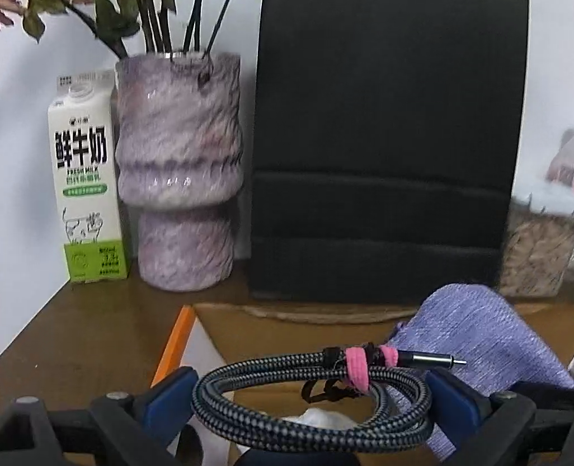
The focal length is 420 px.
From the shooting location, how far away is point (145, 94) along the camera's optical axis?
1.152ft

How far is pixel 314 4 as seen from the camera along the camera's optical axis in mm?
337

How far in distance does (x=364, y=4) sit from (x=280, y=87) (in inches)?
4.34

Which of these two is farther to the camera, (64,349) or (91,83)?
(91,83)

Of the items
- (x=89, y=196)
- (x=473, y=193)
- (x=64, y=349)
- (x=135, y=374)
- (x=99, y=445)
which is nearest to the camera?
(x=99, y=445)

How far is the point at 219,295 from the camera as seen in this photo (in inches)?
16.73

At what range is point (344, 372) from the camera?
5.69 inches

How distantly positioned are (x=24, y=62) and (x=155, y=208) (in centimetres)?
33.2

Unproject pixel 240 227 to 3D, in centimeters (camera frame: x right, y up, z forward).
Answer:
(-5.2, 0.6, 46.3)

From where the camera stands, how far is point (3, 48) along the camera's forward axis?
0.452 m

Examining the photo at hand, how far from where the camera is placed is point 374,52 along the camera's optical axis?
347 millimetres

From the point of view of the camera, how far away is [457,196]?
1.246ft

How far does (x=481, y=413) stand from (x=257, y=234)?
0.323 meters

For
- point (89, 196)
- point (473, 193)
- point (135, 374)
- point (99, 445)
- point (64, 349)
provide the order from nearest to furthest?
point (99, 445) → point (135, 374) → point (64, 349) → point (473, 193) → point (89, 196)

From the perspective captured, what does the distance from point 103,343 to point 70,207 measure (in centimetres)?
16.4

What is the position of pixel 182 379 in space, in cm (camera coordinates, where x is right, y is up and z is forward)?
(-3.5, -4.7, 12.7)

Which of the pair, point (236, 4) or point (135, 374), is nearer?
point (135, 374)

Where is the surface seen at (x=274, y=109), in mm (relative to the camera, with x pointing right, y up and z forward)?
(-12, 111, 367)

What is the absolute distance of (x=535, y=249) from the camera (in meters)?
0.399

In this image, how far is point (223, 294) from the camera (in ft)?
1.405

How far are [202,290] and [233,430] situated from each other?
335 mm

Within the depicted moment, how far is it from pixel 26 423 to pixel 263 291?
0.345 metres
